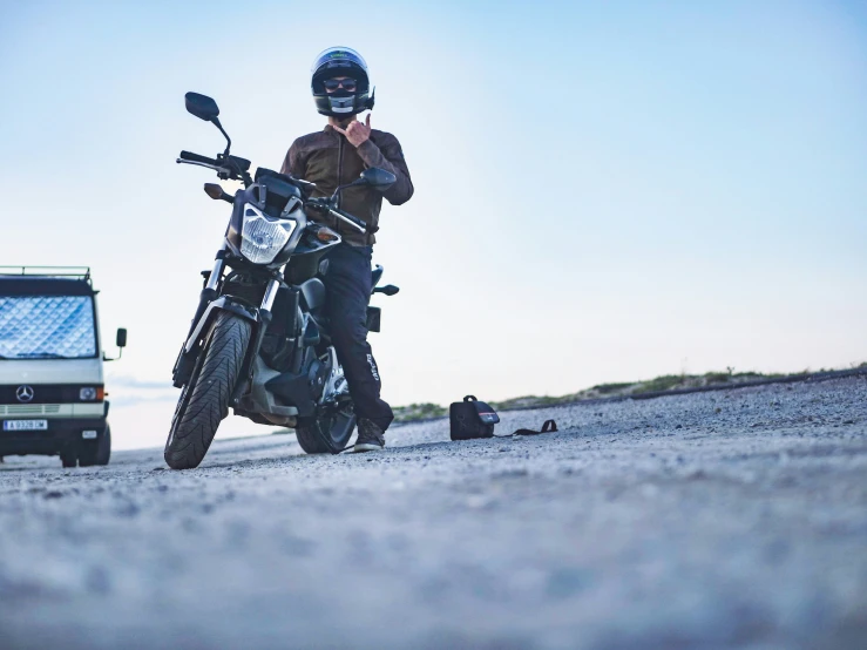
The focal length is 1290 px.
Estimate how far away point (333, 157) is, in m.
5.65
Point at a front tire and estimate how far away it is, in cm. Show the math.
Position in the image: (208, 392)
Endpoints: (177, 468), (237, 316)
Size in the image = √((237 − 177)² + (468 − 316)²) = 163 px
True size ≈ 58.6 cm
Distance from the camera = focal length × true size ÷ size in the image = 1290 × 58.6 ÷ 163 = 463.8 cm
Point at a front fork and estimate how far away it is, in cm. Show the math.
Position in the image: (200, 313)
Endpoints: (180, 387), (275, 273)
Size in the image = √((275 − 180)² + (387 − 273)²) = 148 px
True size ≈ 55.5 cm
Distance from the camera = focal length × true size ÷ size in the image = 1290 × 55.5 ÷ 148 = 483.8 cm
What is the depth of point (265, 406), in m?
5.06
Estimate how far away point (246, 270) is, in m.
4.97
